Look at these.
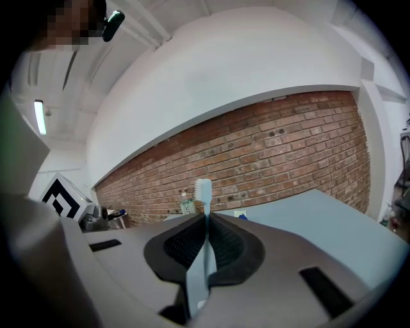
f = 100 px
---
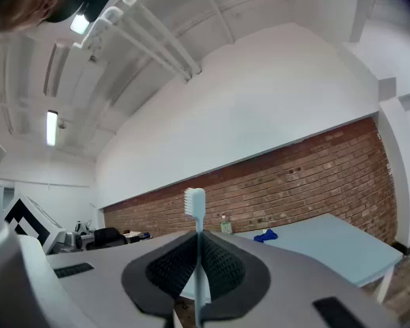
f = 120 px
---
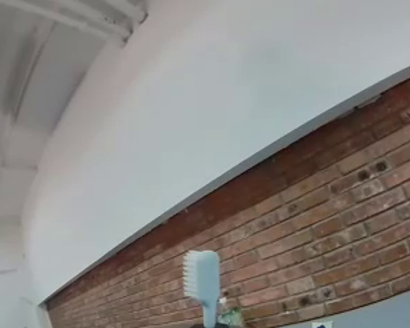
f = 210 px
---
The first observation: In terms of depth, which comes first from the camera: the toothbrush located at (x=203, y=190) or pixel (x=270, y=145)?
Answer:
The toothbrush located at (x=203, y=190) is nearer the lens.
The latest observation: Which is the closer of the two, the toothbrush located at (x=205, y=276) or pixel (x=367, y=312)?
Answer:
The toothbrush located at (x=205, y=276) is nearer.
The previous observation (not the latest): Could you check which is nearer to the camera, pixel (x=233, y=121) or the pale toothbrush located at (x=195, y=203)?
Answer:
Pretty sure it's the pale toothbrush located at (x=195, y=203).
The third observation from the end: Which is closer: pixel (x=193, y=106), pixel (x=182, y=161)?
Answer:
Pixel (x=193, y=106) is nearer the lens.
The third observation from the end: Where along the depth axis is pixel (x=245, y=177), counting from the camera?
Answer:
It's roughly 0.635 meters from the lens.
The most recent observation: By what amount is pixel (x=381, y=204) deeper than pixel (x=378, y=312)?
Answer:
By about 0.158 meters.
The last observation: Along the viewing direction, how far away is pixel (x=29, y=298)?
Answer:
Around 2.411 meters.
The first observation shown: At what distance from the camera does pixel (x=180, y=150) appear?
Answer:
Pixel (x=180, y=150) sits about 0.786 meters away.
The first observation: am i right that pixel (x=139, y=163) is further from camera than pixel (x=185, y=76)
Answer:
yes
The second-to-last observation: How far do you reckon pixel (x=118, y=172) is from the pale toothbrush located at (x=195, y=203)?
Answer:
It comes to 2.634 meters.
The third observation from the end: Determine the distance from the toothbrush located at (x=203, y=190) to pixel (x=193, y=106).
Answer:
About 0.635 meters.
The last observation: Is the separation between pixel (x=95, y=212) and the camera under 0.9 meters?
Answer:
no
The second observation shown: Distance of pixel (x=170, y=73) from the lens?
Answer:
Depth: 1.666 meters.
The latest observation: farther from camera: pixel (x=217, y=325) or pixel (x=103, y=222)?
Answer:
Looks like pixel (x=103, y=222).
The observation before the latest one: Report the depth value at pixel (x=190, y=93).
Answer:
Pixel (x=190, y=93) sits about 1.482 meters away.
